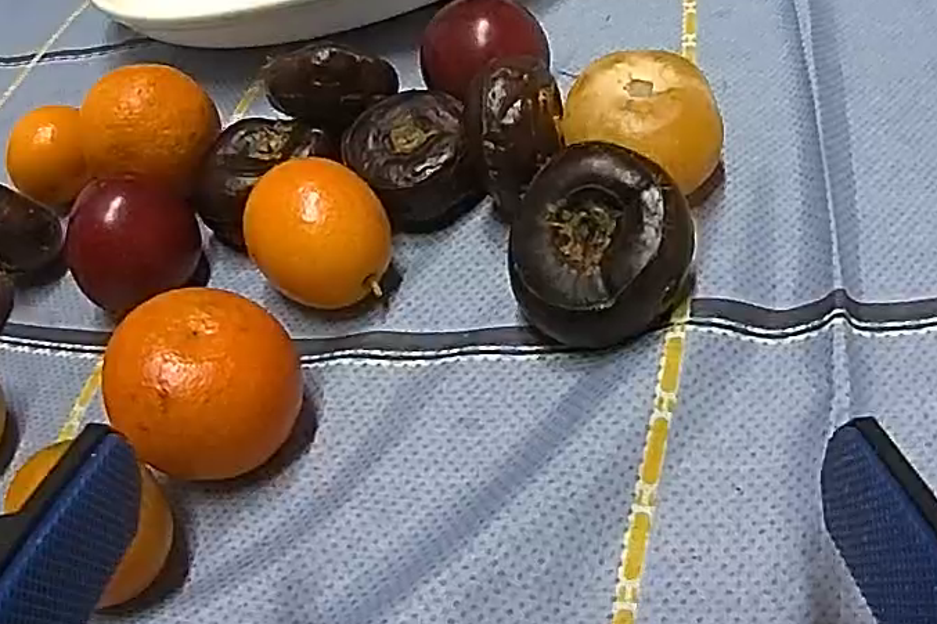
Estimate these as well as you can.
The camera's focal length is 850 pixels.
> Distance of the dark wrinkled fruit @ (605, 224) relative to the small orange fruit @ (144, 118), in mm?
142 mm
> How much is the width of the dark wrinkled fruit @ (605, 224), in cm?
4.2 cm
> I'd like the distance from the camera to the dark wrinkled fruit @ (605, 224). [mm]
187 mm
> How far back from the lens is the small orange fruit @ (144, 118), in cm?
24.1 cm
